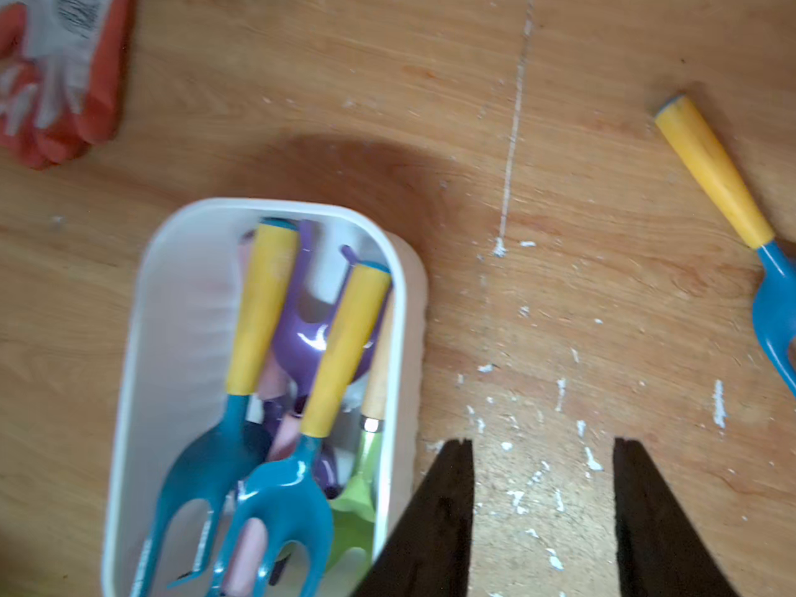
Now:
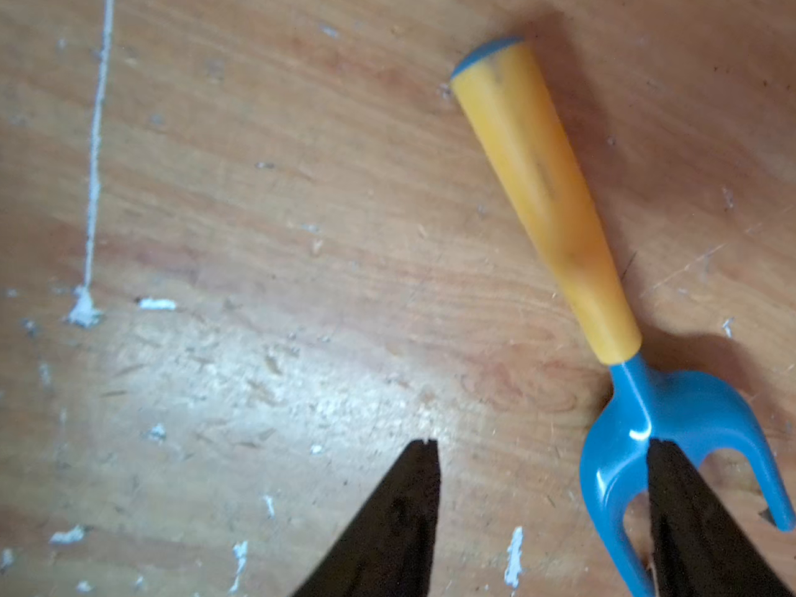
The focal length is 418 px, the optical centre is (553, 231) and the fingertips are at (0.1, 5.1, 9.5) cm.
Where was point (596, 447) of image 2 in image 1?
[759, 314]
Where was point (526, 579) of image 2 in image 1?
[729, 422]
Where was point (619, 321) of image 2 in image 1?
[756, 219]
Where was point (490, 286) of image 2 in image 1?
[681, 222]
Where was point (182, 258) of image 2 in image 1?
[538, 220]
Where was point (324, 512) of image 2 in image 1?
[602, 361]
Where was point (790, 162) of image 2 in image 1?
out of view
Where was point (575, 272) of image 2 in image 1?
[725, 193]
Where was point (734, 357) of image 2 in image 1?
out of view
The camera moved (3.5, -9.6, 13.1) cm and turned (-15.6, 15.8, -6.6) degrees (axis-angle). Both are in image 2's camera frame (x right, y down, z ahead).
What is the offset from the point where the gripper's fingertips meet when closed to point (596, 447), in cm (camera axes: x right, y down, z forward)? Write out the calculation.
Match in image 1: (759, 314)
Lens distortion: small
With the camera's turn undone = (759, 314) rotated by (15.6, -15.8, 6.6) degrees = (624, 211)
Parallax in y = 211 − 447 = -236 px
Pixels from centre = 211 − 231 = -20 px
Depth = (focal length × move down − pixels from centre × move ahead) ÷ parallax = (418 × (-9.6) − (-20) × 13.1) ÷ (-236) = (-4012.8 − (-262)) ÷ (-236) = -3750.8 ÷ (-236) = 15.9 cm
Right of the camera ≈ 1.6 cm
Down from the camera ≈ 7.7 cm
Offset = (right, down, depth) − fingertips = (1.6, 7.7, 15.9) − (0.1, 5.1, 9.5) = (1.5, 2.6, 6.4) cm
Between the fingers? no
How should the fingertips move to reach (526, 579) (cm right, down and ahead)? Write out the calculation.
Match in image 1: (729, 422)
Lens distortion: small
With the camera's turn undone = (729, 422) rotated by (15.6, -15.8, 6.6) degrees = (582, 299)
Parallax in y = 299 − 579 = -280 px
Pixels from centre = 299 − 231 = 68 px
Depth = (focal length × move down − pixels from centre × move ahead) ÷ parallax = (418 × (-9.6) − 68 × 13.1) ÷ (-280) = (-4012.8 − 890.8) ÷ (-280) = -4903.6 ÷ (-280) = 17.5 cm
Right of the camera ≈ -1.1 cm
Down from the camera ≈ 13.7 cm
Offset = (right, down, depth) − fingertips = (-1.1, 13.7, 17.5) − (0.1, 5.1, 9.5) = (-1.2, 8.6, 8.0) cm
Between the fingers? no
